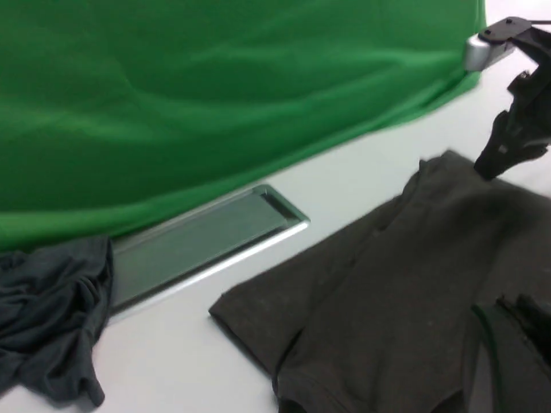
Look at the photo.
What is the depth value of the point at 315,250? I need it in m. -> 0.548 metres
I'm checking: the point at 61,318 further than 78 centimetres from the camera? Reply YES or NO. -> NO
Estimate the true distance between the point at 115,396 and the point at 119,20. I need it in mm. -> 353 millimetres
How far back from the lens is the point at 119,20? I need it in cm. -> 52.9 centimetres
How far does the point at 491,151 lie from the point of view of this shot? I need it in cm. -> 51.7 centimetres
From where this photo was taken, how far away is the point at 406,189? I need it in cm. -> 60.5 centimetres
